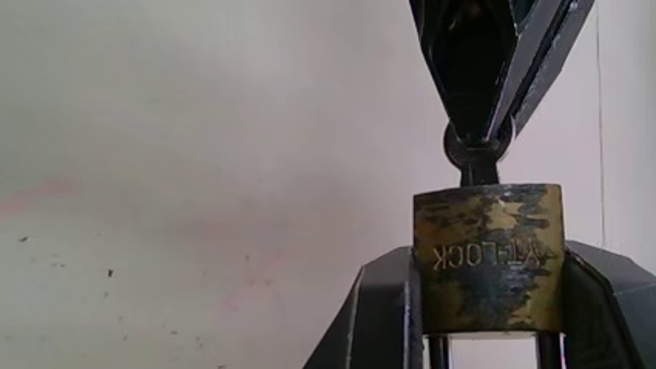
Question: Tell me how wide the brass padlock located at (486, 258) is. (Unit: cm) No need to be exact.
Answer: 2 centimetres

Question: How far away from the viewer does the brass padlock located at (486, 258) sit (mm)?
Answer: 90 millimetres

